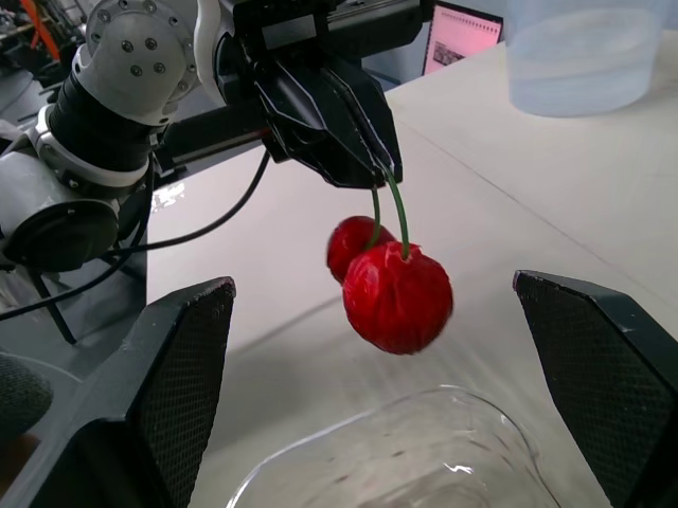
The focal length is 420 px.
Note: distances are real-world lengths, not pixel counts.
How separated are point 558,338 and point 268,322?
1.042 feet

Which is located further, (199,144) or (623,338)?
(199,144)

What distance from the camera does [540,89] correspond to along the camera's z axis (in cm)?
49.3

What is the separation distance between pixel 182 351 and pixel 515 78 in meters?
0.57

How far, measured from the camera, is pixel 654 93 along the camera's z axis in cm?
47.2

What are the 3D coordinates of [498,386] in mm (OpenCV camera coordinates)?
(106, 89, 274)

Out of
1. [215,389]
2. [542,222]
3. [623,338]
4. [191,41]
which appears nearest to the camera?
[623,338]

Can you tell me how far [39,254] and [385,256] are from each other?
0.24m

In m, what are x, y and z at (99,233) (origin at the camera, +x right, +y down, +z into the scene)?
(-0.153, -0.013, 0.263)

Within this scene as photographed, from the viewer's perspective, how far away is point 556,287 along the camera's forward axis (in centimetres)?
8.3

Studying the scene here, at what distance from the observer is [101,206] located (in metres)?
0.26

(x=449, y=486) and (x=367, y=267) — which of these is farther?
(x=449, y=486)

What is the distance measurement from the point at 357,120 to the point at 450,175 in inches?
15.17

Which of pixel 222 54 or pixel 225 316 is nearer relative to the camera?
pixel 225 316

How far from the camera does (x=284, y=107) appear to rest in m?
0.13

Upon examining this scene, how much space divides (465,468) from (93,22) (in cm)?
31.1

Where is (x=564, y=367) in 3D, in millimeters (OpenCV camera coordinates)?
(45, 23, 82)

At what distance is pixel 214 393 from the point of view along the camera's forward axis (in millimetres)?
84

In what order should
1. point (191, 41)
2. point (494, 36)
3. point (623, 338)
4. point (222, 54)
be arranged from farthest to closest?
point (494, 36)
point (191, 41)
point (222, 54)
point (623, 338)

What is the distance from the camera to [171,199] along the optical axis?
24.04 inches

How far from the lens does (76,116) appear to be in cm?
22.2

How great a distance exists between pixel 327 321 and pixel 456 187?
207mm

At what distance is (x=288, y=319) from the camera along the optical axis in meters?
0.37
